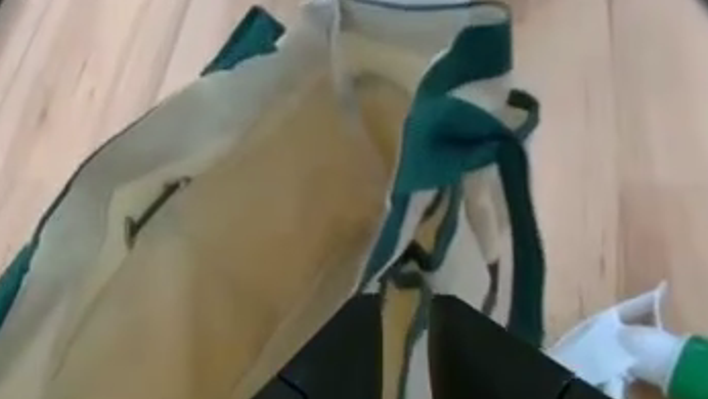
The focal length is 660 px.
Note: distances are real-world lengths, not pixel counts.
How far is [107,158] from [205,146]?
0.030m

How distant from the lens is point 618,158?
338 mm

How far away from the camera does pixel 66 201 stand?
18.5 centimetres

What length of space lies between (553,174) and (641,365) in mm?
108

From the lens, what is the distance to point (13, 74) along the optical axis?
405 mm

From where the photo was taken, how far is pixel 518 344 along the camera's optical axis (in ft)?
0.276

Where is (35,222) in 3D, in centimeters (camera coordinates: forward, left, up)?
(35.0, 17.0, -1.2)

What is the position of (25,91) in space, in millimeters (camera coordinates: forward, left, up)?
(397, 198, 65)

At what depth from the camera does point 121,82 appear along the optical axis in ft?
1.291

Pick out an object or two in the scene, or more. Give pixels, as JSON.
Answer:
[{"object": "narrow slit", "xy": [400, 322]}]

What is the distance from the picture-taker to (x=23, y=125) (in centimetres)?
38.4

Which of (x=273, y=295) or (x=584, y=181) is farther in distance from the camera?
(x=584, y=181)

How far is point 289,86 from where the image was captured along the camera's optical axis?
21.0 cm

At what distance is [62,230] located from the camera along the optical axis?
0.182m

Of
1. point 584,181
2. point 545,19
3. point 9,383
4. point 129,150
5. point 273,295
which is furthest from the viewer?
point 545,19

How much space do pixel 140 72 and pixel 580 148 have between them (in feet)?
0.838

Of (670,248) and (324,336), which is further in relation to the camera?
(670,248)
